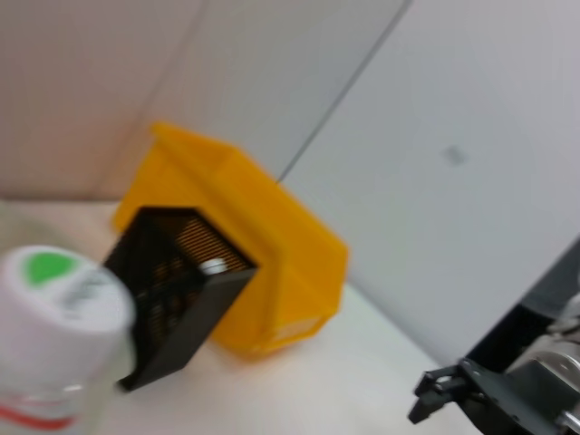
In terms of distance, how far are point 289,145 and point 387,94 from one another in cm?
17.0

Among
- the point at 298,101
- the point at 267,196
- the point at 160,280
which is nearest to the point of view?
the point at 160,280

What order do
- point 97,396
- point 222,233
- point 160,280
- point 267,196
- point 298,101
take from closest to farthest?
point 97,396 < point 160,280 < point 222,233 < point 267,196 < point 298,101

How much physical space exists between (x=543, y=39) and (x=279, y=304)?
58.0 centimetres

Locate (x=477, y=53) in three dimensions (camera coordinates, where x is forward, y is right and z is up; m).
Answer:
(0.806, 0.279, 0.240)

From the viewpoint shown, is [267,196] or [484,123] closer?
[267,196]

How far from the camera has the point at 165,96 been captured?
1.832 ft

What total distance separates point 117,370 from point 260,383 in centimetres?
20.4

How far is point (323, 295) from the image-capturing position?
571 millimetres

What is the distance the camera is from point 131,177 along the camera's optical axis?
0.608 metres

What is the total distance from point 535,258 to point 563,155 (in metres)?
0.151

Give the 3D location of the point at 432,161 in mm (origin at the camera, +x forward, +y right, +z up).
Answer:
(846, 227, 89)

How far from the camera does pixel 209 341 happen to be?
49.3 centimetres

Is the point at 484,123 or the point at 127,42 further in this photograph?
the point at 484,123

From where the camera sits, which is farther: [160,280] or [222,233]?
[222,233]

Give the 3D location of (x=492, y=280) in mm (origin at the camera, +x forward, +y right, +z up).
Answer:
(831, 312, -91)

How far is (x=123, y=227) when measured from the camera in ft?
1.788

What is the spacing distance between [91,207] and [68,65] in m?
0.164

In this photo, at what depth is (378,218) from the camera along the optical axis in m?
0.887

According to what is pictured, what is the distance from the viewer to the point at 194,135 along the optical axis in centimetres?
56.3

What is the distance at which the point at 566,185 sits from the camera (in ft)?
2.564

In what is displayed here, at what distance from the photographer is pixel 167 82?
21.45 inches

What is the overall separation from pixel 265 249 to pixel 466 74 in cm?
51.2
